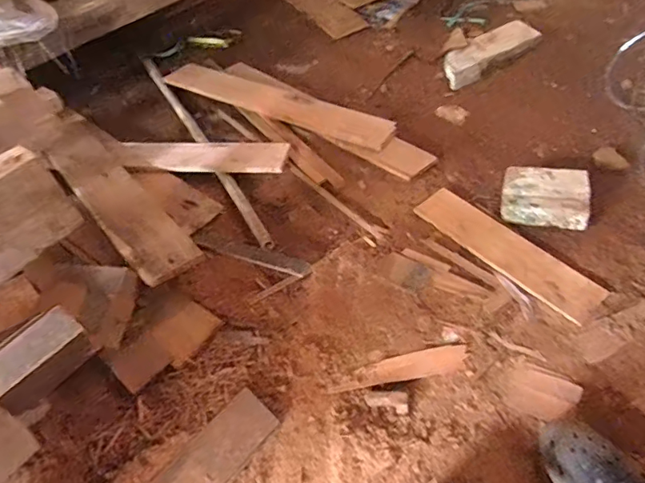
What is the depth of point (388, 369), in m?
0.855
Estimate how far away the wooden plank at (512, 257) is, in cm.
100.6
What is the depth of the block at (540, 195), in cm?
105.7
